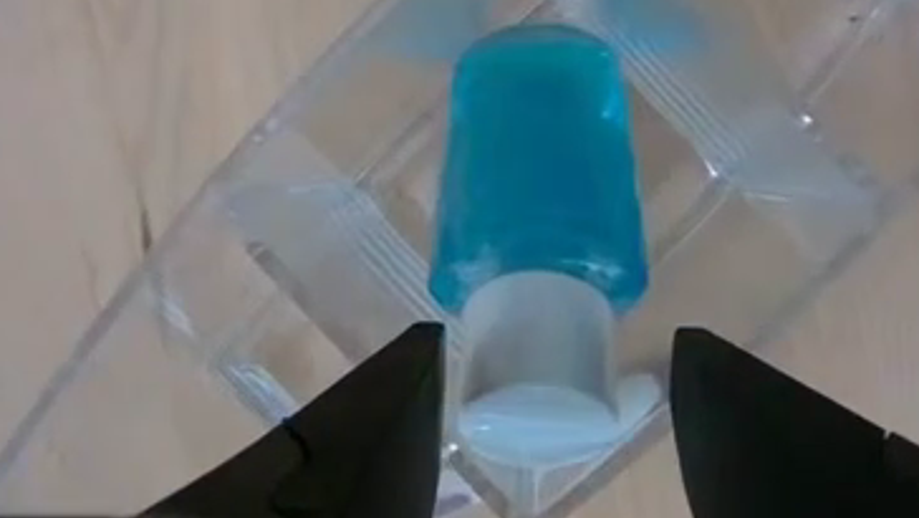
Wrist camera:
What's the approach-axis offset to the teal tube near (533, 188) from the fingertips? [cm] 1.5 cm.
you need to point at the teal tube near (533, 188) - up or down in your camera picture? Up.
